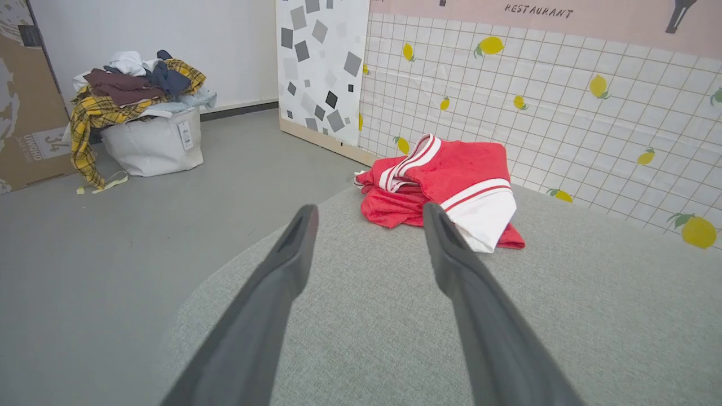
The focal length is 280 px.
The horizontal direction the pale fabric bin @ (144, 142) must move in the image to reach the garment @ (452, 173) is right.
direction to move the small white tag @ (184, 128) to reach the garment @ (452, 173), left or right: right
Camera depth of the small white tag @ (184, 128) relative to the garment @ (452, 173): farther.
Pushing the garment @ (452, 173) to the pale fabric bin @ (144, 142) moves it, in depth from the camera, farther
